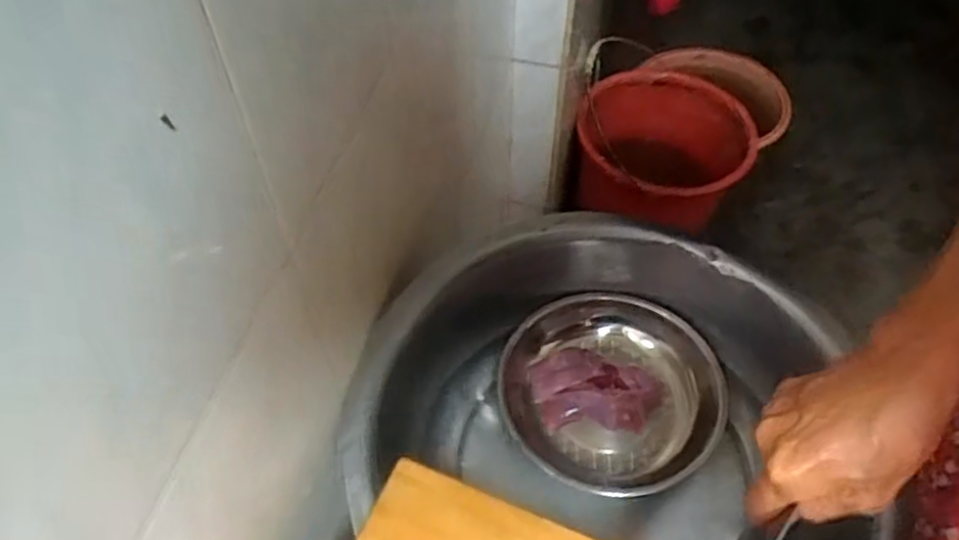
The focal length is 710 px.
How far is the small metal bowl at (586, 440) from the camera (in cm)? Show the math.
Edges: (498, 395), (728, 395)
Actual size ≈ 21.6 cm
Size in pixels = 728 - 498 = 230 px
Depth = focal length * actual size / size in pixels = 710 * 21.6 / 230 = 66.7 cm
